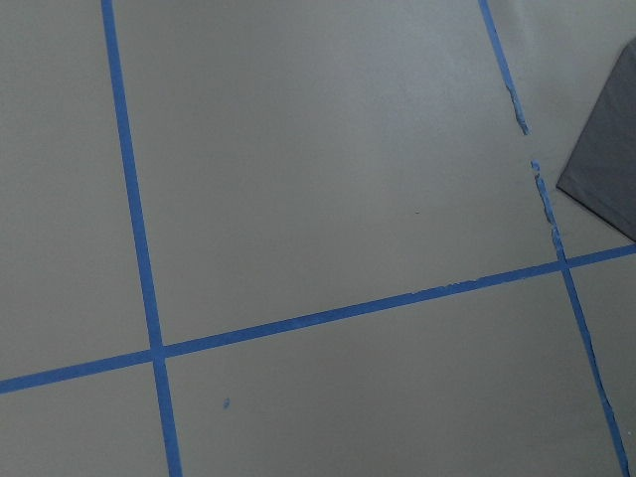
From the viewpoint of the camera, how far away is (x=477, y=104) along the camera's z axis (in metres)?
0.495

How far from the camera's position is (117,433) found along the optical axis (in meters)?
0.371

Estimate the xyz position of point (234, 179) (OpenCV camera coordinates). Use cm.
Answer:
(-7.9, -5.8, 43.0)

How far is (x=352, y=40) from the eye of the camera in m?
0.484

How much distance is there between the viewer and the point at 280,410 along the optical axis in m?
0.397

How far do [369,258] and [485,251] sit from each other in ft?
0.397

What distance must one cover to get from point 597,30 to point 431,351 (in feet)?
1.436

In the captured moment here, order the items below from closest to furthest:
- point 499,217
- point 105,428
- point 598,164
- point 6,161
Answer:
point 105,428 < point 6,161 < point 499,217 < point 598,164

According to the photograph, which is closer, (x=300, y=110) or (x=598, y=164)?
(x=300, y=110)

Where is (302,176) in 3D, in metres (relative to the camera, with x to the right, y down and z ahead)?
(-0.015, -0.062, 0.443)

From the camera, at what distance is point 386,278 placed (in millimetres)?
437

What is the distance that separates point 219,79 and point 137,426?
319 millimetres

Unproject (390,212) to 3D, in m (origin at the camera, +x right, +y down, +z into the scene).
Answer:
(0.070, -0.028, 0.452)

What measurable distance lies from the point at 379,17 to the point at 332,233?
0.245 meters

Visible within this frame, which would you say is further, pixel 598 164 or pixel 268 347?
pixel 598 164

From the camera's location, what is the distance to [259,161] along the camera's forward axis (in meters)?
0.438

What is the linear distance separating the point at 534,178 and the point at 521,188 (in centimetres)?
2.1

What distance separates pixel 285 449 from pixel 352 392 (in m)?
0.074

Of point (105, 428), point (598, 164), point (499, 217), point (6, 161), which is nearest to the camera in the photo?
point (105, 428)

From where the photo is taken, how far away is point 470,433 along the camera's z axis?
16.60 inches

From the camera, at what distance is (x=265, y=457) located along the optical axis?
387 mm

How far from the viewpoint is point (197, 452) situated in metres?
0.378

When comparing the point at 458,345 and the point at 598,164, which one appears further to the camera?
the point at 598,164
